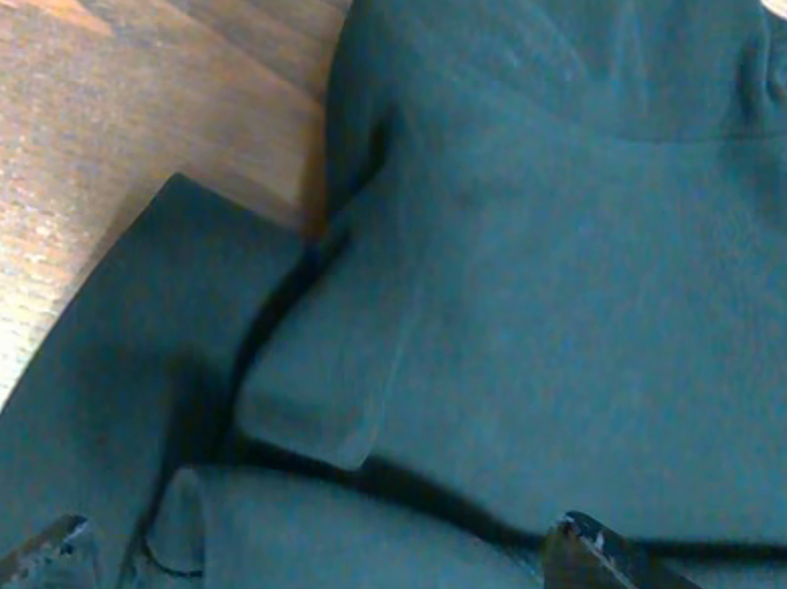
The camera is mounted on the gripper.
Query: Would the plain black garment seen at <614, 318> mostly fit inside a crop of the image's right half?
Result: yes
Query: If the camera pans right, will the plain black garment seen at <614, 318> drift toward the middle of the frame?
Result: yes
